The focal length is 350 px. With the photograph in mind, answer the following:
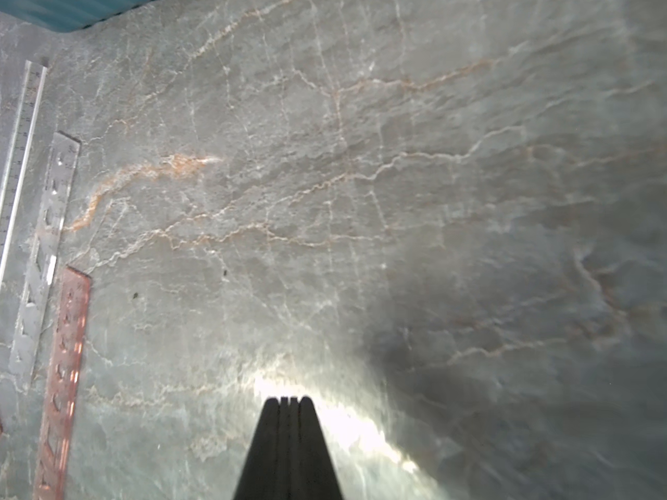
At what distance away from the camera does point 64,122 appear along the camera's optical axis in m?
0.195

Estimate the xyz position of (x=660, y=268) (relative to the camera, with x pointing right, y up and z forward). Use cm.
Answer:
(7.4, -0.3, 9.5)

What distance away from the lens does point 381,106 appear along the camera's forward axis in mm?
118

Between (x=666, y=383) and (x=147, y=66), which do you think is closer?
(x=666, y=383)

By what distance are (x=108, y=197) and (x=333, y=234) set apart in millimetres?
137

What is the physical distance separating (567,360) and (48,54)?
309 mm

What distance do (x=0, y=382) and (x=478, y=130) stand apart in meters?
0.339

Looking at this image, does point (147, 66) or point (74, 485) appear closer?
point (147, 66)

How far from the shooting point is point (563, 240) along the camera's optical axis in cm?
10.1

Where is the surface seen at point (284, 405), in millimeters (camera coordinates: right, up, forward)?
(-14, -39, 98)

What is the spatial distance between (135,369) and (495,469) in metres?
0.156

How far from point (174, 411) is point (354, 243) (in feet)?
0.374

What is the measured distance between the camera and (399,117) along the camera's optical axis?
0.380 ft

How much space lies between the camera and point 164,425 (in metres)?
0.161

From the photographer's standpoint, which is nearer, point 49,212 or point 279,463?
point 279,463

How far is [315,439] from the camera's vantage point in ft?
0.264

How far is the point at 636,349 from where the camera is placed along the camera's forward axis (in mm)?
97

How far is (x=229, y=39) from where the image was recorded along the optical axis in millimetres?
141

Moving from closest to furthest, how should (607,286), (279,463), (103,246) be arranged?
(279,463)
(607,286)
(103,246)

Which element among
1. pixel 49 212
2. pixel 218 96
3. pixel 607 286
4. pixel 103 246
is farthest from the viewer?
pixel 49 212

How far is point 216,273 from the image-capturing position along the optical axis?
14.7 cm

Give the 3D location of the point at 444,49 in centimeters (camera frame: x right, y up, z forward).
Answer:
(3.3, 5.8, 11.0)

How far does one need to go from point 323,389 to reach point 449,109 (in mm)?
96
